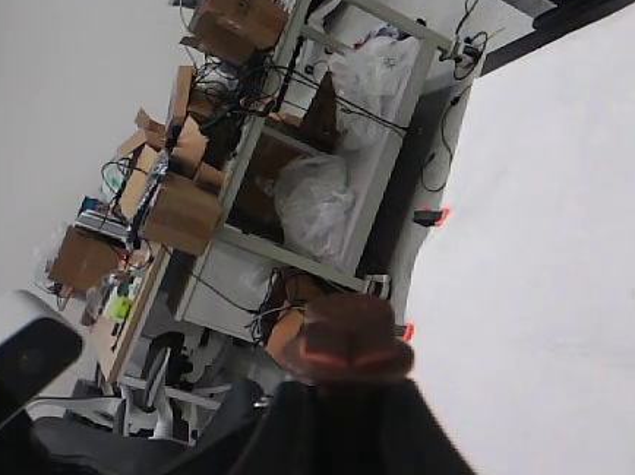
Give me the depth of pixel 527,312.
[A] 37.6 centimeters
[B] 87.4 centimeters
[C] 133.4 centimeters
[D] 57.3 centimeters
D
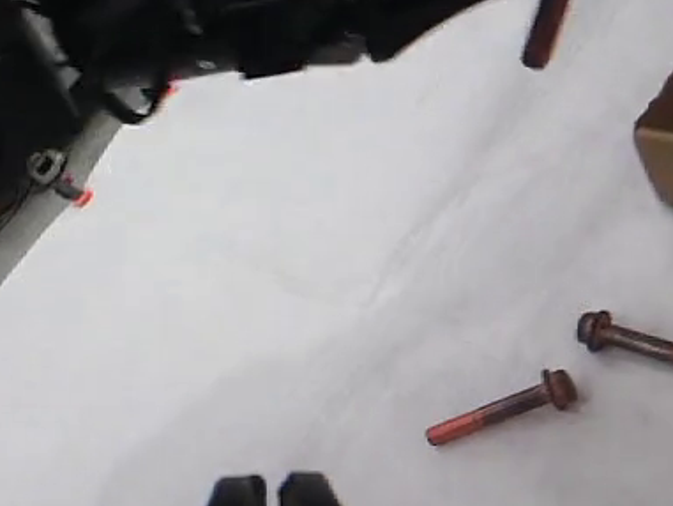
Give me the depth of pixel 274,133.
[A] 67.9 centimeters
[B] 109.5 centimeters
A
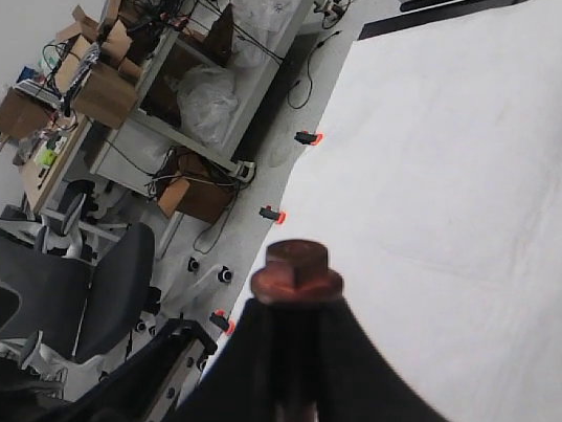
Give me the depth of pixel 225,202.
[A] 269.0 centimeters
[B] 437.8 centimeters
A
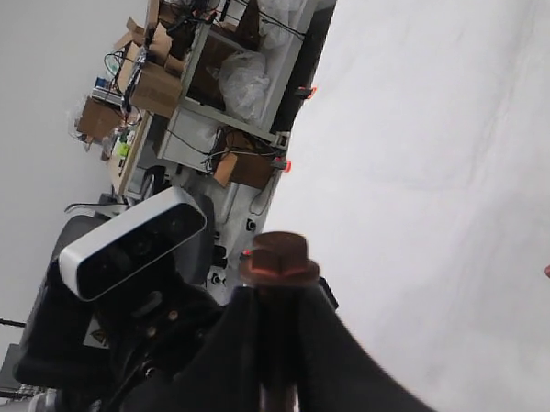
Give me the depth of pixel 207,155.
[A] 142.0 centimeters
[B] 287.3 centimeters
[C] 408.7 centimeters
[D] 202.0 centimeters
B
